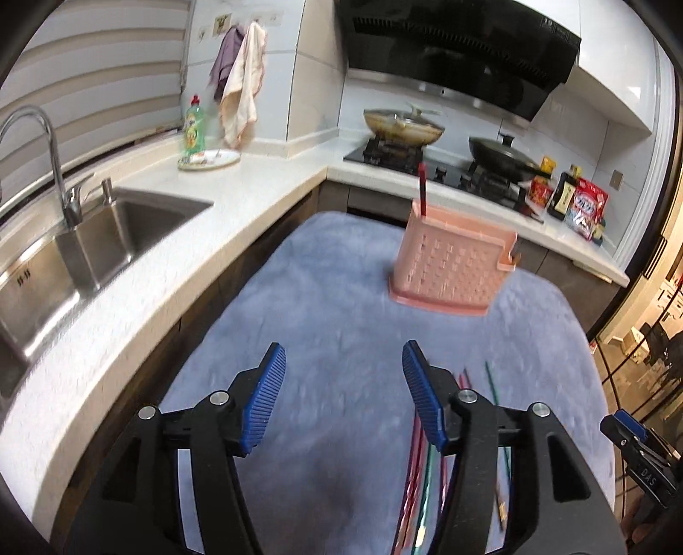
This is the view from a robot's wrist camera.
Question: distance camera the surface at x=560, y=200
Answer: 816 mm.

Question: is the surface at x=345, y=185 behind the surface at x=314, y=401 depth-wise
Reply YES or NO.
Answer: YES.

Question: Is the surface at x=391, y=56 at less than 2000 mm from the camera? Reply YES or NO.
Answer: YES.

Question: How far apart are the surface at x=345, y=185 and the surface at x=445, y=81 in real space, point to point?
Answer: 728 mm.

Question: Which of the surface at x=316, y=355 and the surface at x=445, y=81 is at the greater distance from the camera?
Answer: The surface at x=445, y=81.

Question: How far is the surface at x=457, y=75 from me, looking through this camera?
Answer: 795 mm.

